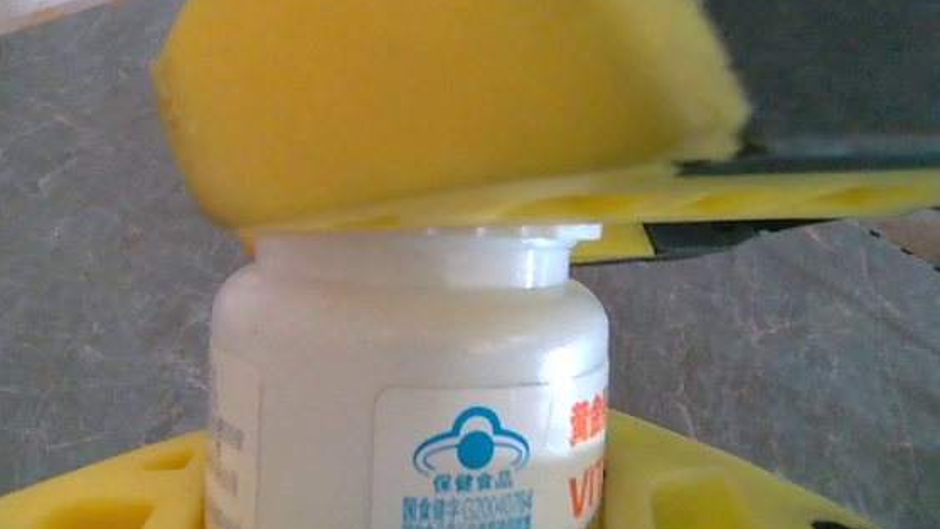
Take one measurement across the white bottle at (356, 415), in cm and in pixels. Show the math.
Actual size ≈ 3.9 cm
Opposite edges: (211, 415), (605, 415)
Size in pixels = 605 - 211 = 394 px
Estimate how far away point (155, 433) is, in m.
0.319
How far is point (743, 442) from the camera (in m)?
0.395
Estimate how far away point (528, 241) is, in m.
0.063
